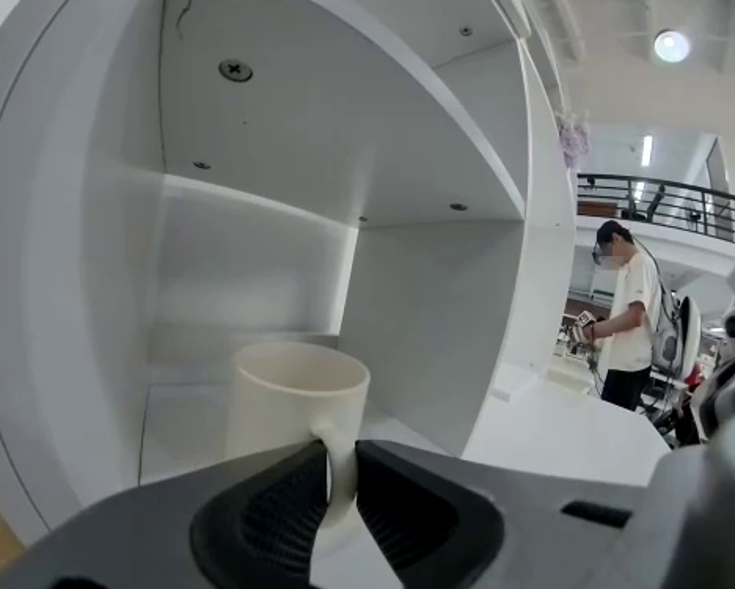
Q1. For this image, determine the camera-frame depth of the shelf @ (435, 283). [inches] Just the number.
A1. 9.7

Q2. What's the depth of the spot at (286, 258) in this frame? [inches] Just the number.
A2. 11.9

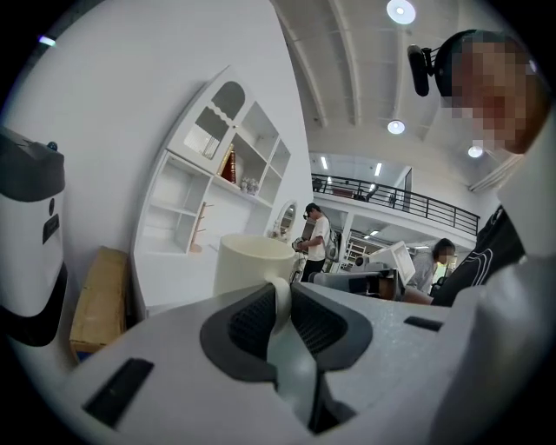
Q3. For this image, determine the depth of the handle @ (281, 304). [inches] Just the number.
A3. 3.8

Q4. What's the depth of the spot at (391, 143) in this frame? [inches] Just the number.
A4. 145.1

